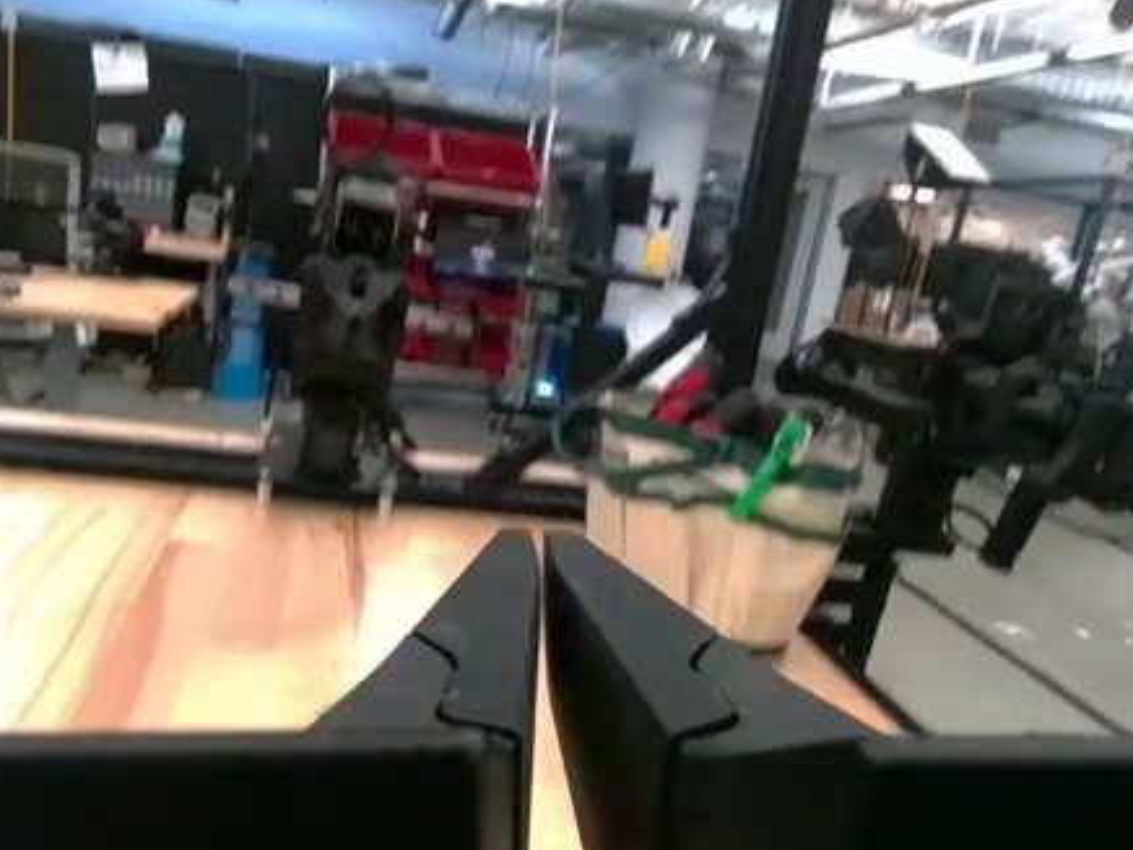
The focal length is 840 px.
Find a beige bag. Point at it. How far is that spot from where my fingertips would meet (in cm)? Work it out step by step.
Where the fingertips would meet: pixel (544, 575), depth ≈ 11.0 cm
Beige bag: pixel (747, 565), depth ≈ 55.4 cm
Forward = object depth - fingertip depth = 55.4 - 11.0 = 44.4 cm
Right of the fingertips ≈ 17.5 cm
Down from the fingertips ≈ 7.1 cm
Distance = √(forward² + right² + down²) = √(44.4² + 17.5² + 7.1²) = 48.2 cm
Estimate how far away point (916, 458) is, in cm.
84.5
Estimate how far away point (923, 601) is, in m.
3.103
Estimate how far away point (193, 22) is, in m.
4.710
